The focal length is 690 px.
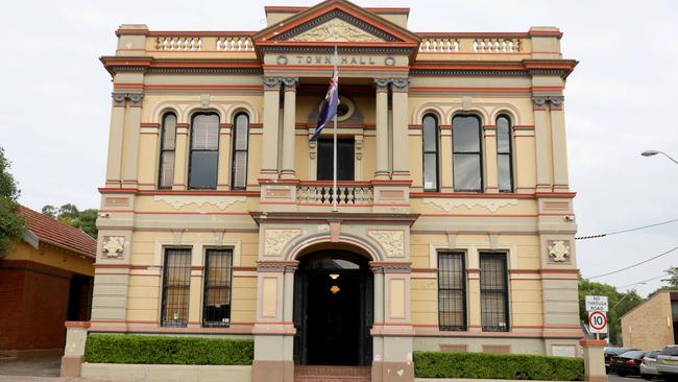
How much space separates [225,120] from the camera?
74.9 feet

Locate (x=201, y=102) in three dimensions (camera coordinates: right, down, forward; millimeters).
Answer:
(-4580, -2943, 22938)

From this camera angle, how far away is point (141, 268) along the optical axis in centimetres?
2186

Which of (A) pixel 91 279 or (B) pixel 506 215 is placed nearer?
(B) pixel 506 215

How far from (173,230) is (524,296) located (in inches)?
446

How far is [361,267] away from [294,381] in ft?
14.5

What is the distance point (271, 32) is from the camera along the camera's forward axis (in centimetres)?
2186

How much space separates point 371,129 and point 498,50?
16.9 ft

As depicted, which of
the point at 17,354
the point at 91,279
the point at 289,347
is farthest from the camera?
the point at 91,279

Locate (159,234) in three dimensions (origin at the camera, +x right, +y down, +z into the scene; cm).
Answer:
(-578, 139, 2206)

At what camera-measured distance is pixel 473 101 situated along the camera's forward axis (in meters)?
22.9

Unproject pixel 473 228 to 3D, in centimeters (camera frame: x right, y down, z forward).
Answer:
(429, 119, 2200)

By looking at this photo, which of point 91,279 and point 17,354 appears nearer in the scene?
point 17,354

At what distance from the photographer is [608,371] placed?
112 feet

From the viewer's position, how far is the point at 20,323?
25.0 meters

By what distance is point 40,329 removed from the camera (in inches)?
1041

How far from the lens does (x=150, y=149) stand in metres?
22.6

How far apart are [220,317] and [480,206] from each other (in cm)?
903

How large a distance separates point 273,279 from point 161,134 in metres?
6.70

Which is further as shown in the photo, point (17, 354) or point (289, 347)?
point (17, 354)

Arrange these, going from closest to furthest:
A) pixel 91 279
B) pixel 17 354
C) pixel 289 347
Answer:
pixel 289 347, pixel 17 354, pixel 91 279

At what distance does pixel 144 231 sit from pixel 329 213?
6.24 meters

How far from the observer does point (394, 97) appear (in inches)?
849
